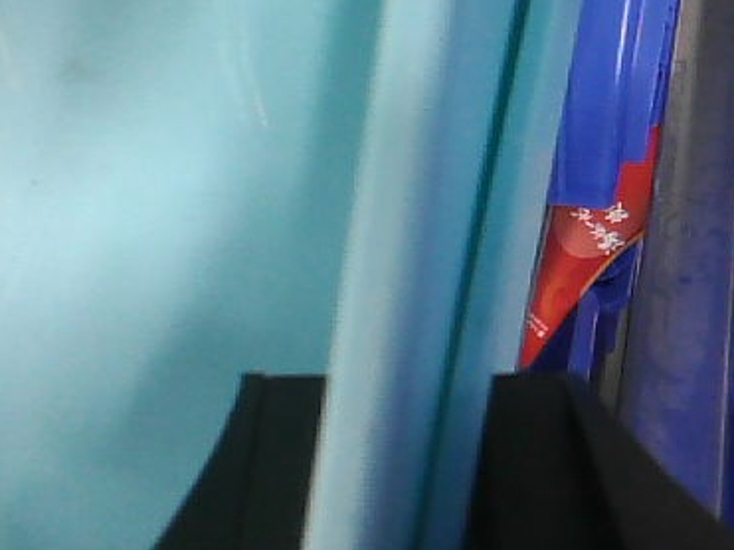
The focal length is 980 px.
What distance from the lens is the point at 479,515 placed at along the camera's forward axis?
9.6cm

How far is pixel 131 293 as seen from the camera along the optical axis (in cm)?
20.5

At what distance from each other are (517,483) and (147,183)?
12.7cm

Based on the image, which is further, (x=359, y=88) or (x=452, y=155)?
(x=359, y=88)

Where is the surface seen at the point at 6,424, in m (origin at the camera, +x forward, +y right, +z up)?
(0.214, -0.075, -0.031)

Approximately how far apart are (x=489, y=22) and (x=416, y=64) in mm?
12

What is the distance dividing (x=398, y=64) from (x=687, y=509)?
0.047 metres

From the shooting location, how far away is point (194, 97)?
199 millimetres

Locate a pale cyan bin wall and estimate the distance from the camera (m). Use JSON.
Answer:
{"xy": [72, 127], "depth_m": 0.203}

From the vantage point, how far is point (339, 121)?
7.71 inches

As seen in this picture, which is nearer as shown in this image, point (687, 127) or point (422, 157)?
point (422, 157)

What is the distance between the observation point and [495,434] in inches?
4.02

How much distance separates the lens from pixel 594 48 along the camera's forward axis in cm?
34.4

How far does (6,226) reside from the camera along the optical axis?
209 millimetres

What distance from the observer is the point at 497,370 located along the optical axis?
105 millimetres

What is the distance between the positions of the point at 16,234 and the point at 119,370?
3.6 cm

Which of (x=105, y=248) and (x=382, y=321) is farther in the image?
(x=105, y=248)

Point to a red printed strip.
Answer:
(576, 274)

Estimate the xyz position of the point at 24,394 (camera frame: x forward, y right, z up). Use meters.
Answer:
(0.212, -0.071, -0.024)
